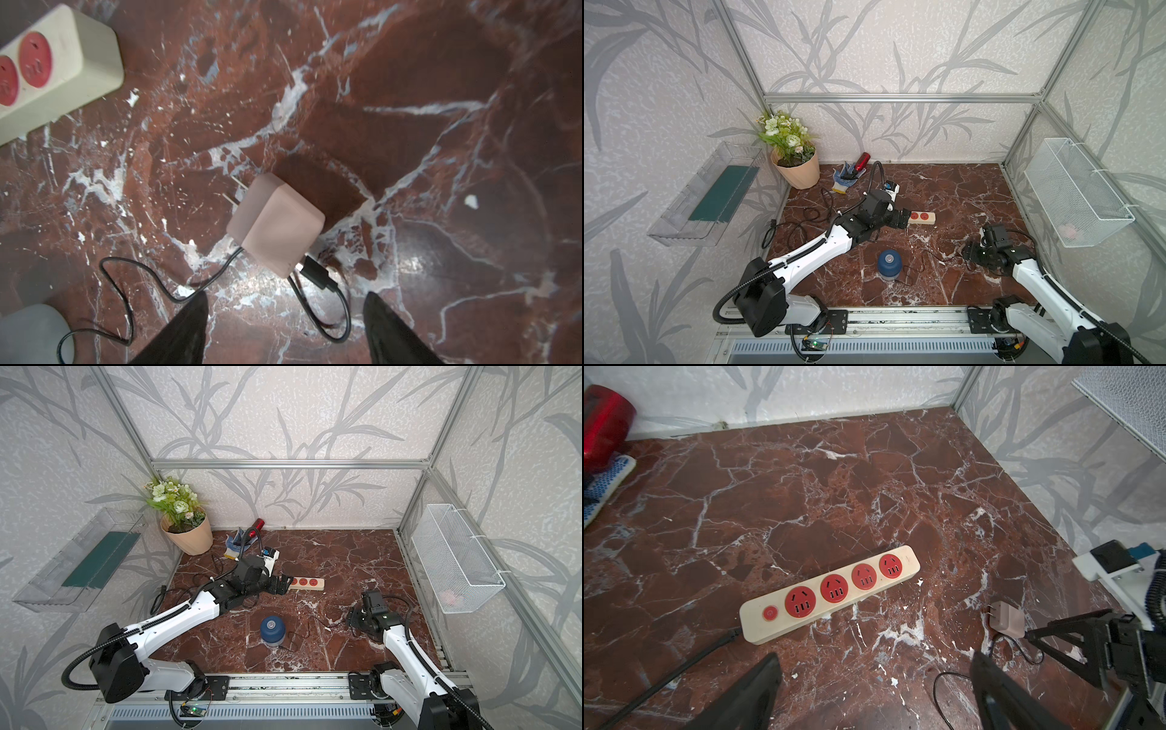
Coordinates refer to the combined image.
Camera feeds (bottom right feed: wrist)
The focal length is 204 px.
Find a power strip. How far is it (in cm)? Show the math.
Pixel: (829, 591)
Edges: (742, 628), (913, 553)
Apparent size = sqrt((913 - 742)^2 + (628 - 553)^2) = 187 px
Actual size ≈ 24.7 cm
Distance from the camera = focal length * actual size / apparent size = 204 * 24.7 / 187 = 26.9 cm
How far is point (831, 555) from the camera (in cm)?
32.5
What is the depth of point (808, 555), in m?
0.32
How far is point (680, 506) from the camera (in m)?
0.30
